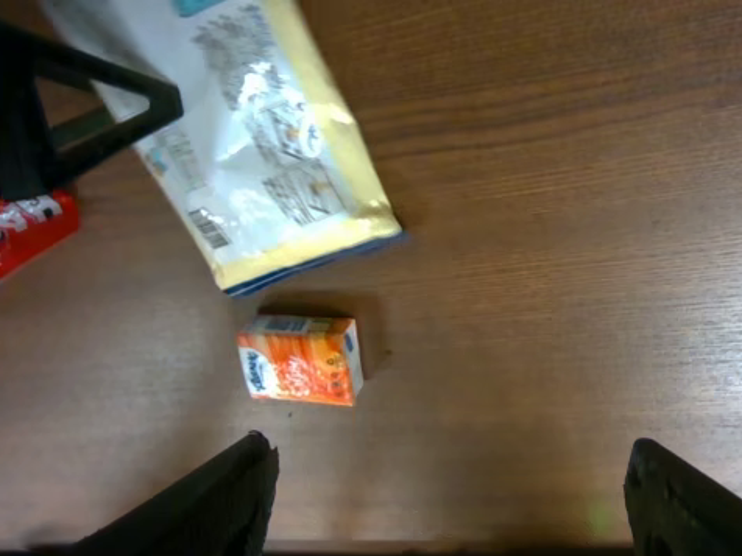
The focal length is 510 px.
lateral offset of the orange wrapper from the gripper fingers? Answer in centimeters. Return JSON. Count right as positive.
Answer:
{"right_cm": -9.2}
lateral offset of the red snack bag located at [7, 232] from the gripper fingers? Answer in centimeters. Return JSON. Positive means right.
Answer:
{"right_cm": -25.5}
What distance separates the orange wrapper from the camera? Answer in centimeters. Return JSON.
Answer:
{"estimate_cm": 31.4}
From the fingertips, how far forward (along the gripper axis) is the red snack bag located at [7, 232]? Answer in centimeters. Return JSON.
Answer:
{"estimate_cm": 20.0}
